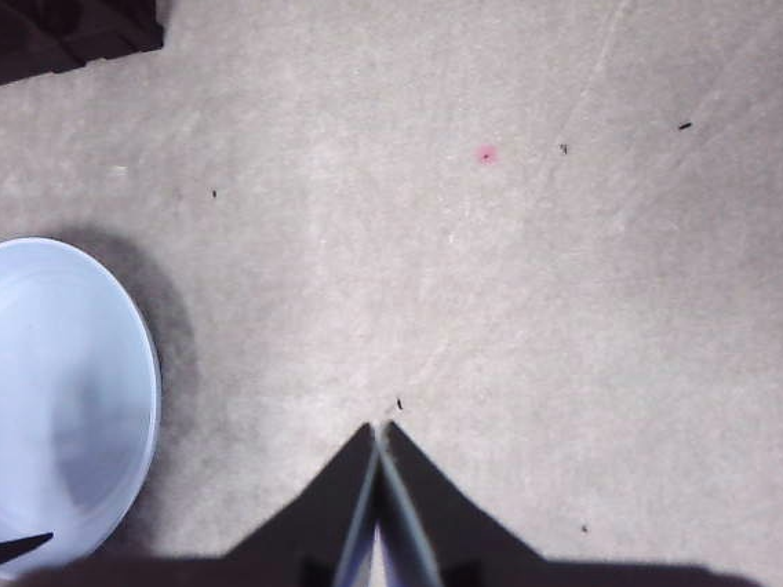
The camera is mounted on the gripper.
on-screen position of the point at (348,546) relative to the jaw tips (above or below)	Below
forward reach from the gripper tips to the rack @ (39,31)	29.0 centimetres
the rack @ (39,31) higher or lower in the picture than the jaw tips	Higher
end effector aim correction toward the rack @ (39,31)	Left 20.2 centimetres and up 9.7 centimetres
